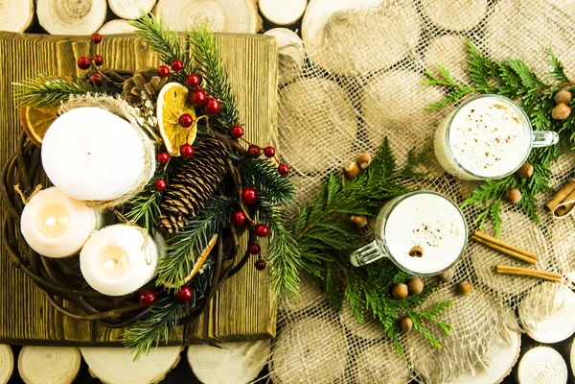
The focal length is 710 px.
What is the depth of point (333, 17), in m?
0.81
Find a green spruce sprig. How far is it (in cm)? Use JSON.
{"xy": [343, 238], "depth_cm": 78.3}
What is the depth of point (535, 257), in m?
0.81
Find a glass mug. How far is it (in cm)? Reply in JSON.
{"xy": [487, 138], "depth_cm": 78.8}
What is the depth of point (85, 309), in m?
0.64
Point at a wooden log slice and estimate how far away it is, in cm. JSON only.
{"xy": [315, 125], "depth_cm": 80.8}
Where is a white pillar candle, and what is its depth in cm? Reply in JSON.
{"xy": [95, 155], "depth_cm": 56.5}
